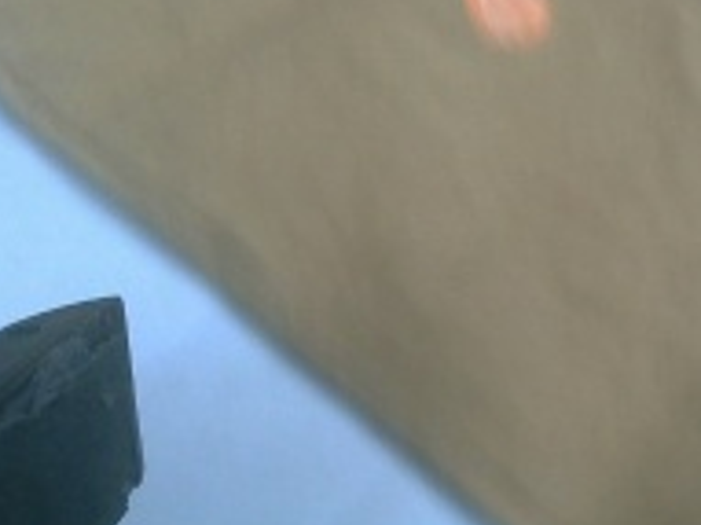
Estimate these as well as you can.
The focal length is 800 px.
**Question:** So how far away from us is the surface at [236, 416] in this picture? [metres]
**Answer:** It's roughly 0.14 metres from the lens.

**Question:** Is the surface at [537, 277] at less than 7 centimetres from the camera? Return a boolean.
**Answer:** False

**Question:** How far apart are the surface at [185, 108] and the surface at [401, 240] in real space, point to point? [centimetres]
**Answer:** It's about 6 centimetres.

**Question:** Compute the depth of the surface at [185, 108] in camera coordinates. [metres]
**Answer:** Close to 0.18 metres.

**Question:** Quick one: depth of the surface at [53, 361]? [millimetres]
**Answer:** Its depth is about 78 millimetres.

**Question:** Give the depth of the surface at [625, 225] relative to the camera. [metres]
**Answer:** I'd say 0.16 metres.

